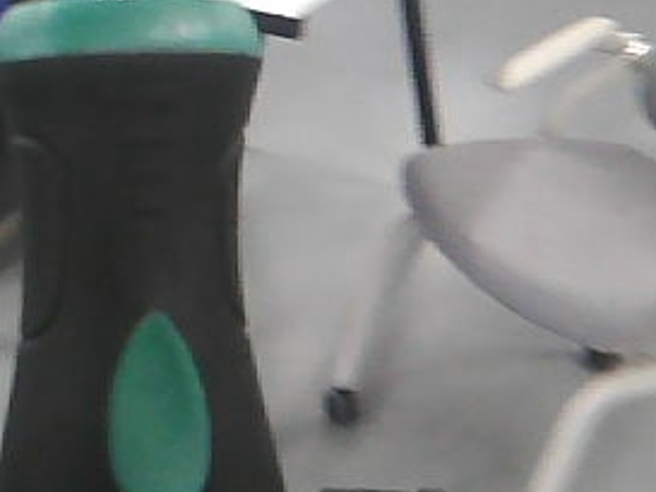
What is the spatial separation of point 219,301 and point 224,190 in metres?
0.011

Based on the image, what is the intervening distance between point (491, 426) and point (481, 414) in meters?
0.034

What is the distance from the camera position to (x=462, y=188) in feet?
5.309

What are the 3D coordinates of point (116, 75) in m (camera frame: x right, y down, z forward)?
(-0.019, -0.015, 0.104)

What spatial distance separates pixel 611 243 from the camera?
1522 millimetres

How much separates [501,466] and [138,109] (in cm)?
176.4

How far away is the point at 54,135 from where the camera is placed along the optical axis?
0.104 m

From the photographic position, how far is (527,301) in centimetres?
142.4

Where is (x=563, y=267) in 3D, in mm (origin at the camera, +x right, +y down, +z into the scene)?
(271, 26, 1449)

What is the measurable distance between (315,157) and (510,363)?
852mm

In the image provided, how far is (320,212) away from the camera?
2500 mm

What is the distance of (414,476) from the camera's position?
176.6 cm

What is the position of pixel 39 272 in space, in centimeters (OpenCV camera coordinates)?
(-2.6, 0.2, 10.7)

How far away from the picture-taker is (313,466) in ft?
5.769

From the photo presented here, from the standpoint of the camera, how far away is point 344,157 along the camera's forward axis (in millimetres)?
2759

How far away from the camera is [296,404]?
6.201 ft

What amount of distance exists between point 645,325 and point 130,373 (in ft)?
4.455
